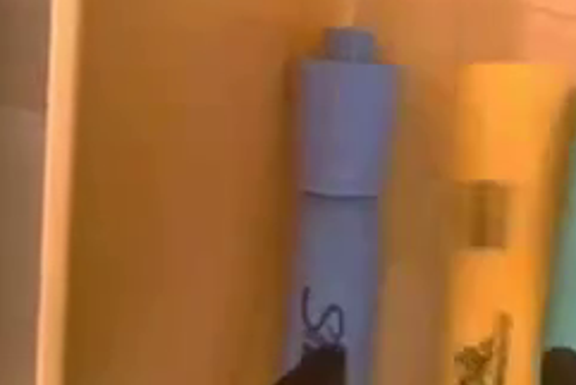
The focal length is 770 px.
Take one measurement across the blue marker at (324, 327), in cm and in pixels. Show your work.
Physical size ≈ 1.6 cm
Edges: (290, 325), (371, 332)
Apparent size = √((371 - 290)² + (332 - 325)²) = 81 px
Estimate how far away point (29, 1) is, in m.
0.15
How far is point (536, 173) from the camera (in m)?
0.13
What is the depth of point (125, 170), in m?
0.09
